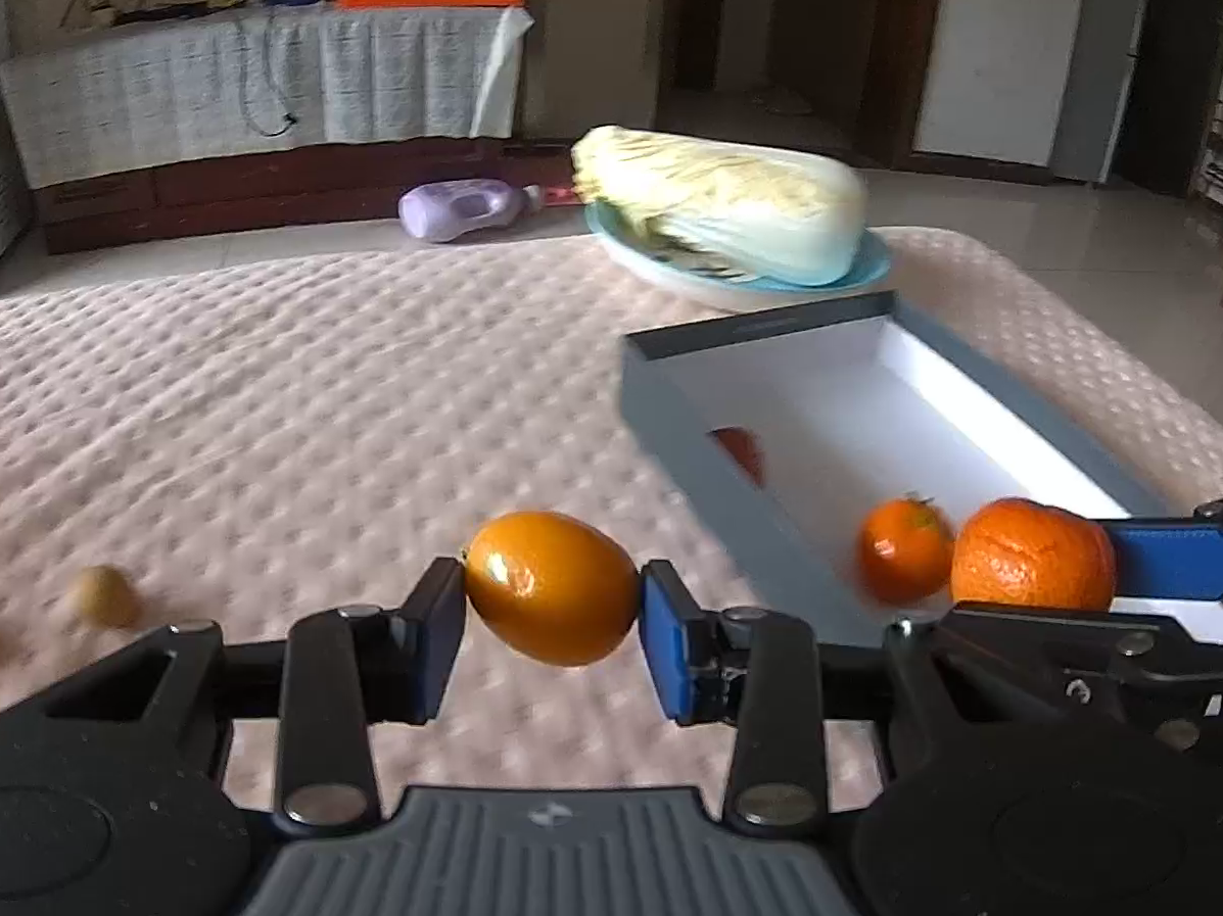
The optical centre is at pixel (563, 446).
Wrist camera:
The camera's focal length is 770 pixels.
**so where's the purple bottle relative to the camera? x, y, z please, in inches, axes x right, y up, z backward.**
-9.9, 15.8, -63.2

